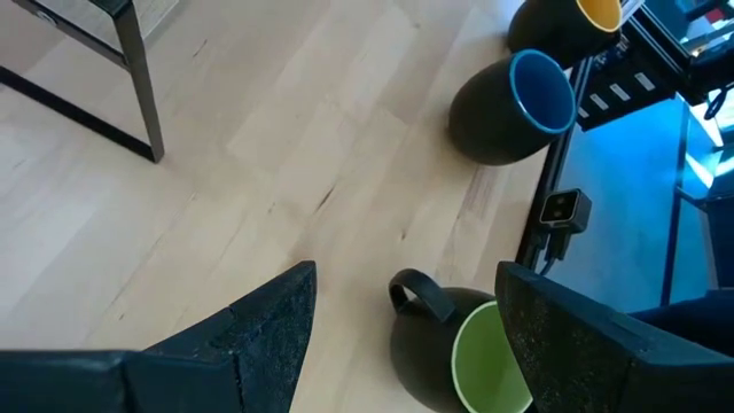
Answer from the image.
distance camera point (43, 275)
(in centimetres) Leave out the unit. 25.2
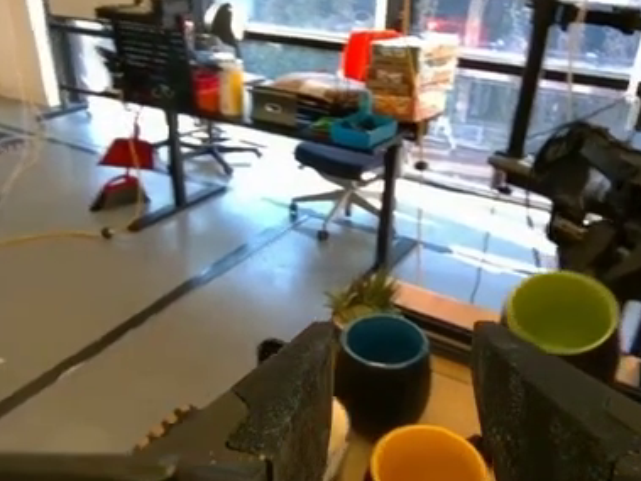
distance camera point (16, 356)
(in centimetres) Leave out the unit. 214.3
